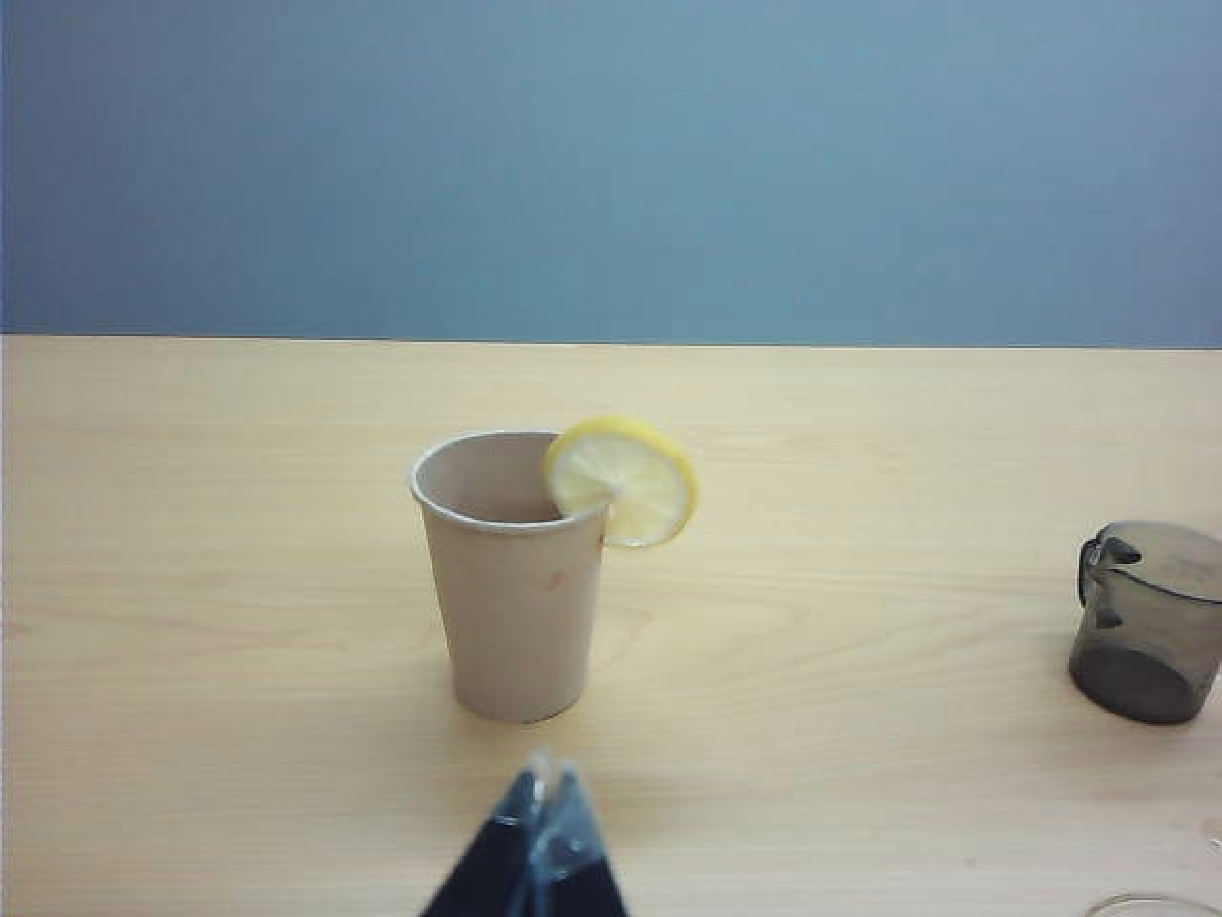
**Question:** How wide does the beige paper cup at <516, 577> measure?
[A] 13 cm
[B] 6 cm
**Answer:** B

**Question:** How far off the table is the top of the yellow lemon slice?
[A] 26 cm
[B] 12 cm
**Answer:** B

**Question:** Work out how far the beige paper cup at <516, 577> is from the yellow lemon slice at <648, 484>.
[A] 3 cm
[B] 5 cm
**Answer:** B

